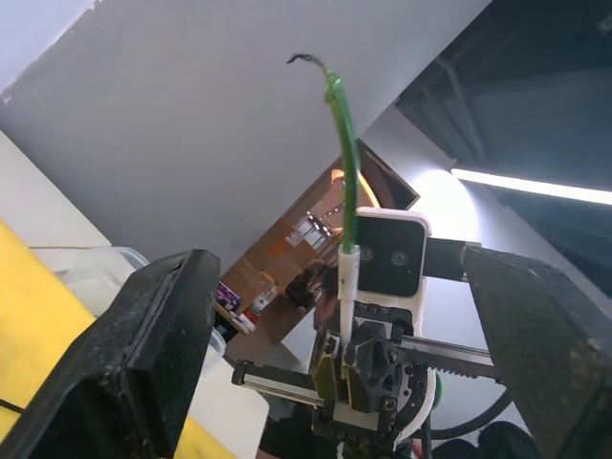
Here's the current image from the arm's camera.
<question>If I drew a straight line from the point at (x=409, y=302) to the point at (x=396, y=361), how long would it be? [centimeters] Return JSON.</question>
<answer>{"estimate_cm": 5}</answer>
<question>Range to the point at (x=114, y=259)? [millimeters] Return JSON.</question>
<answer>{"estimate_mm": 484}</answer>
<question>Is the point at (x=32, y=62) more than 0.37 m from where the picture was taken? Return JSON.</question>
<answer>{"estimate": true}</answer>
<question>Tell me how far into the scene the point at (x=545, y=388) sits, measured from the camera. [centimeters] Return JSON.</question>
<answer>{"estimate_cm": 7}</answer>
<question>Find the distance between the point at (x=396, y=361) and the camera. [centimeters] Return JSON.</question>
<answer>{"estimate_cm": 15}</answer>
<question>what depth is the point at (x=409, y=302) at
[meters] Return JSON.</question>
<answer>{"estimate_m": 0.19}</answer>
